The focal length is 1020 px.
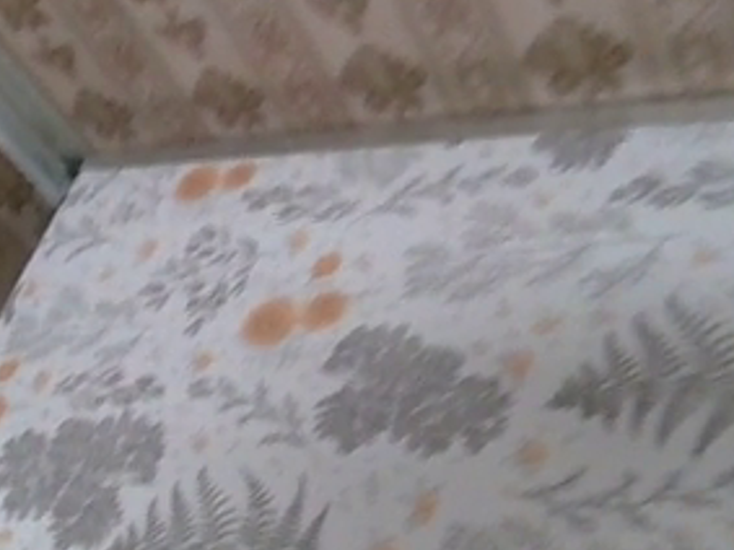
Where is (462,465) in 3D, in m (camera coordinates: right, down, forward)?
(0.050, 0.103, 0.555)

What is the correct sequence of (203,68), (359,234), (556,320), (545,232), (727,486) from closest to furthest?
(727,486), (556,320), (545,232), (359,234), (203,68)

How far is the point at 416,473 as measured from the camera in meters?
0.56

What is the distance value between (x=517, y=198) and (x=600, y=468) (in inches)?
7.86

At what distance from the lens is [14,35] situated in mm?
843

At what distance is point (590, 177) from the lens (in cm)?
64.6

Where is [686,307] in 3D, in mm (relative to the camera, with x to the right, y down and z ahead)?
(166, 18, 562)

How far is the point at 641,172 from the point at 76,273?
0.44 m

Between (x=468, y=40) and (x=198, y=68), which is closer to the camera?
(x=468, y=40)

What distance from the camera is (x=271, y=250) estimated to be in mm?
727

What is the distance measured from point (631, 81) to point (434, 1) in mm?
136

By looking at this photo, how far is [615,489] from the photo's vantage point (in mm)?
514

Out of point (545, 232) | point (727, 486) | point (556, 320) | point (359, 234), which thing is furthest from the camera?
point (359, 234)

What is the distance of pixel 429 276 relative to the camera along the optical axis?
25.57 inches

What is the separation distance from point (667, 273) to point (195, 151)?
42.9cm

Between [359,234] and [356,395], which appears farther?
[359,234]

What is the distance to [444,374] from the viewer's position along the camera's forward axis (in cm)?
59.8

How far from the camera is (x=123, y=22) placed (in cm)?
78.9

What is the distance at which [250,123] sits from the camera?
84.3cm

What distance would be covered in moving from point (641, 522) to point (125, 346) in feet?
1.27

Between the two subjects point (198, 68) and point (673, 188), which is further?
point (198, 68)

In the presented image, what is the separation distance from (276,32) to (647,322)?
347 millimetres

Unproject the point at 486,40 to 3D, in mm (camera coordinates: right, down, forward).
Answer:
(76, -155, 696)
